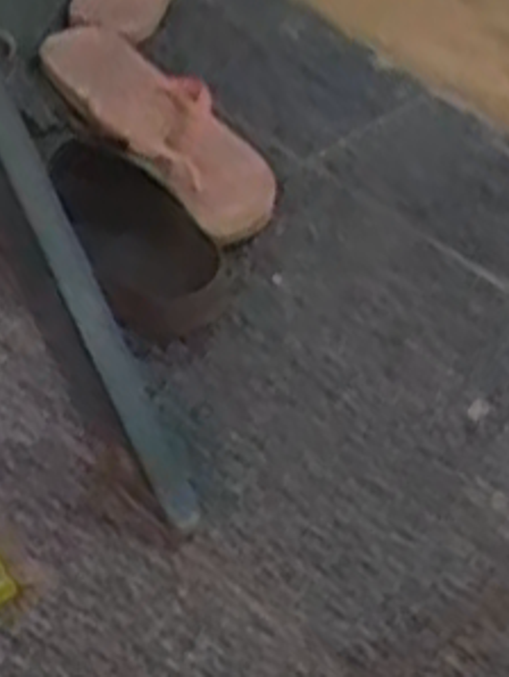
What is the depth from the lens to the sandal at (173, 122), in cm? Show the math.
Edge pixels: (54, 32), (266, 225)
Physical size across the line of sight ≈ 20.3 cm
Apparent size = √((266 − 54)² + (225 − 32)²) = 287 px
Focal length ≈ 1320 px
Distance = focal length × physical size / apparent size = 1320 × 20.3 / 287 = 93.4 cm
